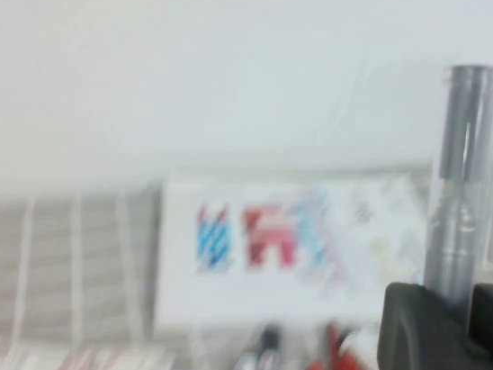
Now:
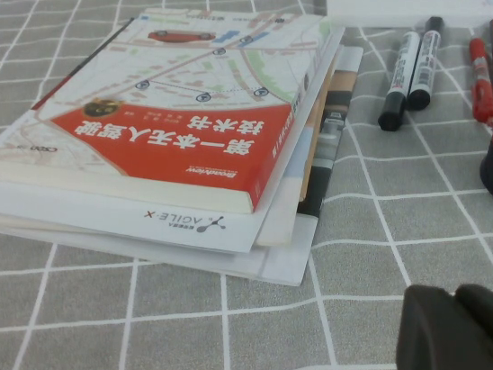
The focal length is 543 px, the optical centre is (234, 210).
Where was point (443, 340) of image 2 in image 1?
on the gripper
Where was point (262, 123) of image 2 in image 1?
out of view
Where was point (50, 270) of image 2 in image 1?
out of view
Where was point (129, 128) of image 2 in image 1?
out of view
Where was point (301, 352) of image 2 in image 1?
out of view
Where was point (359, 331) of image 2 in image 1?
out of view
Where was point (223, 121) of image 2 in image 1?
out of view
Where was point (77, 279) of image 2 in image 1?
out of view
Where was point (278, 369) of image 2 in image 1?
out of view
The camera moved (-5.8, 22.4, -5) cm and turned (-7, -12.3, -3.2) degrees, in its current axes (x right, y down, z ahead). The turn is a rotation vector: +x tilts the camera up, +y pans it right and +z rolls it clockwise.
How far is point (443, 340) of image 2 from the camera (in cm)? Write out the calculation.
Match in image 1: it moves with the camera, so can't triangulate
Estimated depth ~ 8.7 cm
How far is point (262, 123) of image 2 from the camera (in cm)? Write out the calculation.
Match in image 1: out of view, so can't triangulate
Estimated depth ~ 34.9 cm
